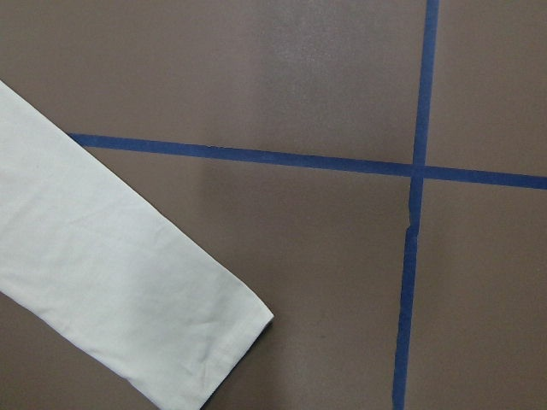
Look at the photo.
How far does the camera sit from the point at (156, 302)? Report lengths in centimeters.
31.9cm
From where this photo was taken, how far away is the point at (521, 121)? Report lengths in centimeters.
31.5cm
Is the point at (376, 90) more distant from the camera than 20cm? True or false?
true
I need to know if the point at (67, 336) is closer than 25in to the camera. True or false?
true
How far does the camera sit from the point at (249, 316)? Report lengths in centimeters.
31.0cm
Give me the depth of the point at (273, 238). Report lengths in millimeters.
320mm
